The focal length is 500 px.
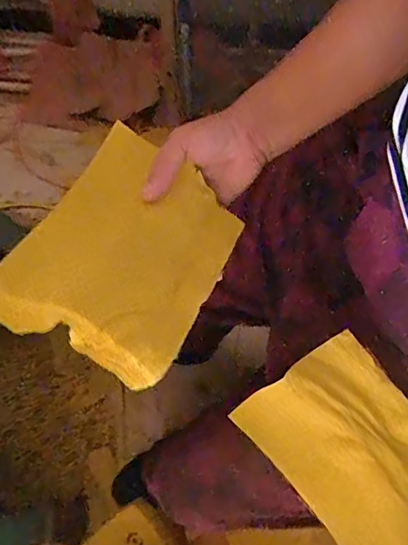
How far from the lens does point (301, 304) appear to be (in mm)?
522

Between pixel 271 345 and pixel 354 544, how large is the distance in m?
0.20

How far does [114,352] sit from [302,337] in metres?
0.24

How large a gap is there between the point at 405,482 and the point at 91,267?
1.070 ft

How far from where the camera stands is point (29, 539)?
2.904 ft

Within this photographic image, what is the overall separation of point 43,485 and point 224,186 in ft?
2.41

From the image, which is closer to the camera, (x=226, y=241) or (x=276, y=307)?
(x=226, y=241)

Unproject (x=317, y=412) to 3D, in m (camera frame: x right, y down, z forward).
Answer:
(0.104, 0.129, 0.457)

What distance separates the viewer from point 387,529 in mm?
436

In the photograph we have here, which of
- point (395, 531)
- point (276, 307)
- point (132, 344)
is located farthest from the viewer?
point (276, 307)

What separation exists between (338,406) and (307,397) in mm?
28

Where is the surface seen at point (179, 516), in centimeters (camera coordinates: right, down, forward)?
(-4.2, 41.5, 84.1)

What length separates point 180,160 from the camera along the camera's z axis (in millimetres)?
425

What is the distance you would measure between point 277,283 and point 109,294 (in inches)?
8.99

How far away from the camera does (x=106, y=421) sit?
99.4cm

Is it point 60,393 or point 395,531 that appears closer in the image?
point 395,531

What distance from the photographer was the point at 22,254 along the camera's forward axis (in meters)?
0.36

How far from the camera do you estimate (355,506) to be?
447 mm

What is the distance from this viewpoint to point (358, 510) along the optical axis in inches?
17.60

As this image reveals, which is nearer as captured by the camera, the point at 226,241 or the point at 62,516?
the point at 226,241

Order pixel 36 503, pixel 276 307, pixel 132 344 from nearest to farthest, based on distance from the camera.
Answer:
1. pixel 132 344
2. pixel 276 307
3. pixel 36 503

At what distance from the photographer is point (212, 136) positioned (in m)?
0.43

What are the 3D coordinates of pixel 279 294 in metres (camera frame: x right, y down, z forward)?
(0.080, 0.024, 0.530)
